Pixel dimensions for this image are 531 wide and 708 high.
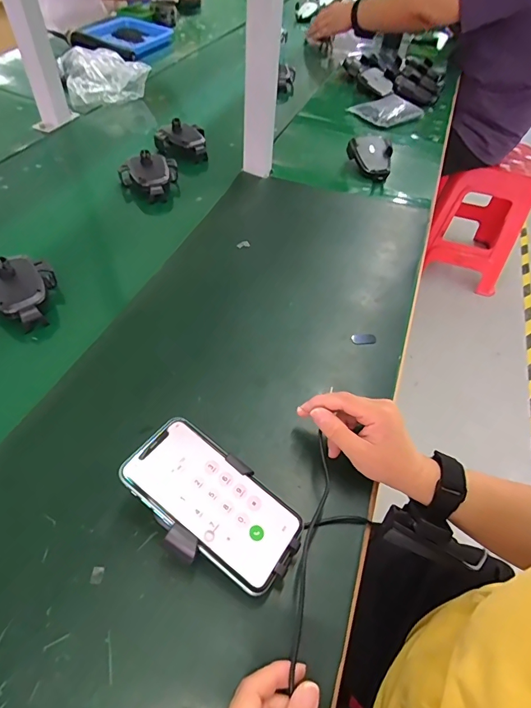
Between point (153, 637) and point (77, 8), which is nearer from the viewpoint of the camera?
point (153, 637)

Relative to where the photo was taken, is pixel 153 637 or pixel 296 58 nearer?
pixel 153 637

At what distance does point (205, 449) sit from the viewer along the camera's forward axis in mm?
356

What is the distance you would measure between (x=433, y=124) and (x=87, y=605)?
103.1 centimetres

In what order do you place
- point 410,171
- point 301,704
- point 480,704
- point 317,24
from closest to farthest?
1. point 480,704
2. point 301,704
3. point 410,171
4. point 317,24

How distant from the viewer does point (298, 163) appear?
80.1 centimetres

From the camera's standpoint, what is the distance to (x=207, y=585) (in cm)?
32.7

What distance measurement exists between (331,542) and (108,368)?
289mm

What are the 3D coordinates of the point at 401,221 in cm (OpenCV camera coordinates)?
(22.5, -21.6, 67.7)

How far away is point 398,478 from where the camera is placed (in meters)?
0.370

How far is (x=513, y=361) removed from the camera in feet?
4.533

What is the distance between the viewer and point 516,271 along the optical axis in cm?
166.9

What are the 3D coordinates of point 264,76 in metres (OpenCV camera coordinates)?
(0.000, -0.412, 0.620)

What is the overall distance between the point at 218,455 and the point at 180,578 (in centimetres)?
10.2

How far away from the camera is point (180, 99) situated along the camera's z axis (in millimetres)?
1329

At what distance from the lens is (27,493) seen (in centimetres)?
36.0

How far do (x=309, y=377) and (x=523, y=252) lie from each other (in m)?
1.774

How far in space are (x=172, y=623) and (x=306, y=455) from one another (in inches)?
7.25

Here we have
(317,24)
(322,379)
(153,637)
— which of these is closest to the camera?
(153,637)

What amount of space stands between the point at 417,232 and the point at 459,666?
1.929 ft

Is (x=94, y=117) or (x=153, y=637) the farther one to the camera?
(x=94, y=117)

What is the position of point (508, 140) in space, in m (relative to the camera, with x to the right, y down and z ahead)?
(0.740, -0.647, 1.256)

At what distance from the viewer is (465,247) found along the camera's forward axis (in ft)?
4.949
